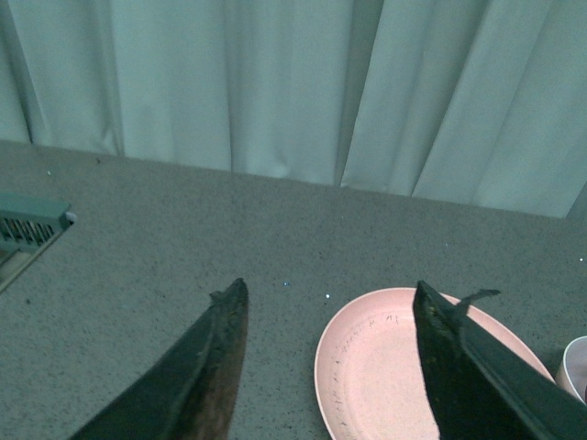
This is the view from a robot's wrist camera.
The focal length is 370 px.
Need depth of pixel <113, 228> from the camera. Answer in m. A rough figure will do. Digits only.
0.51
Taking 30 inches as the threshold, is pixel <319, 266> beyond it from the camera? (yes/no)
No.
